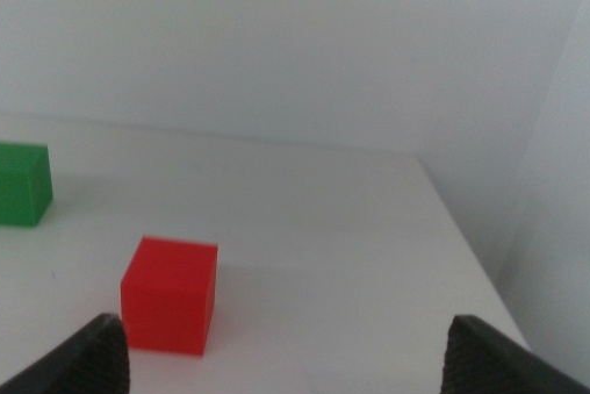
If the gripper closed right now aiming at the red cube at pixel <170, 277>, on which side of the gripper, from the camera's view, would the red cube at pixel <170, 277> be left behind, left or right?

left

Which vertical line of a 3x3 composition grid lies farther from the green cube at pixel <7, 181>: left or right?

right

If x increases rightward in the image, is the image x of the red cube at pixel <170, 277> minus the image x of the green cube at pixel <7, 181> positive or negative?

positive

